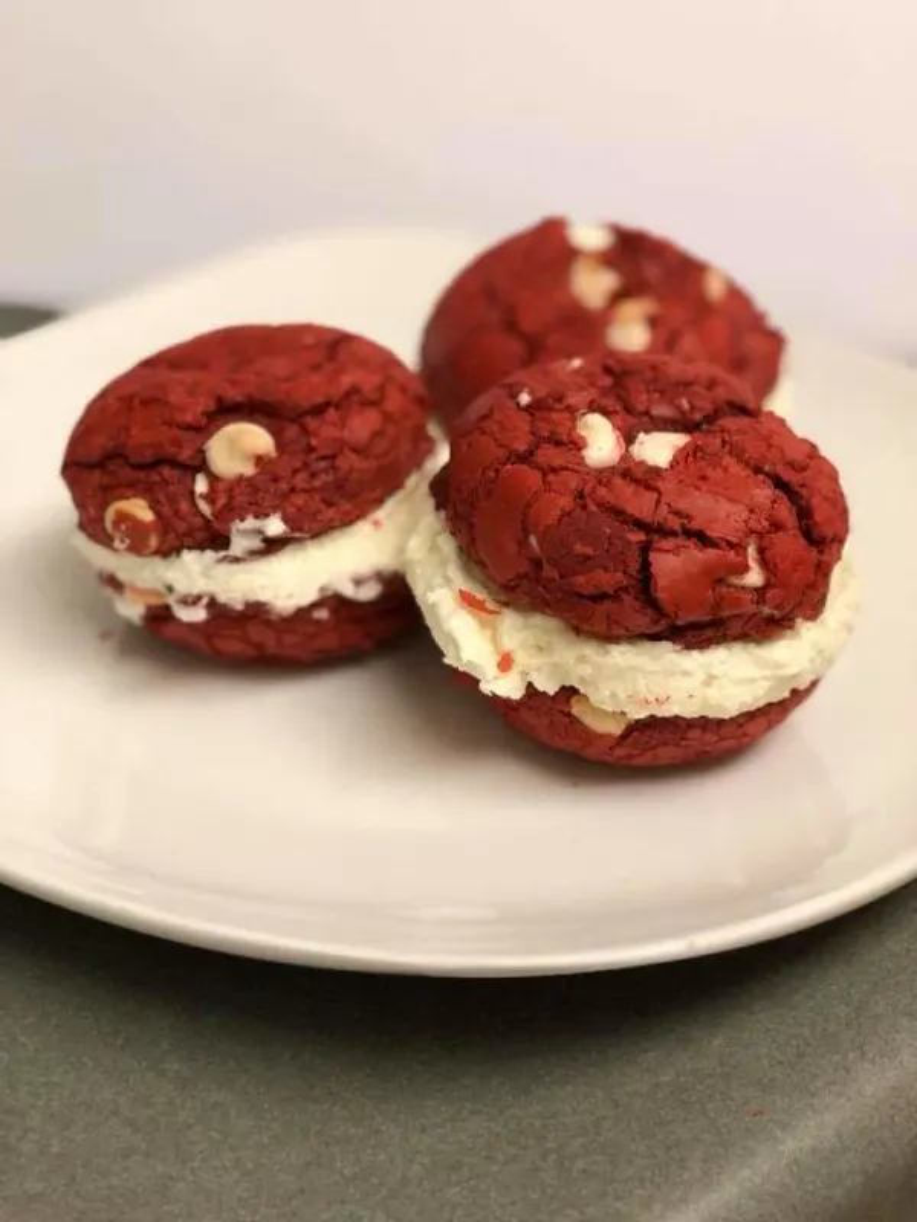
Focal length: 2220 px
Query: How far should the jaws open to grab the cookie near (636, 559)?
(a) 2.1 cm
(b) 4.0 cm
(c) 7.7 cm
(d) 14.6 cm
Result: c
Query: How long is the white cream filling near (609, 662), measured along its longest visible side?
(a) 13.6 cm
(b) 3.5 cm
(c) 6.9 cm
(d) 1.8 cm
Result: c
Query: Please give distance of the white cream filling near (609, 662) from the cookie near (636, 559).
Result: 1.9 cm.
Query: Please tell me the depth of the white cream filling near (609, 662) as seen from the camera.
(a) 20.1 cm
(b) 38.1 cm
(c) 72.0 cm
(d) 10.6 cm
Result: b
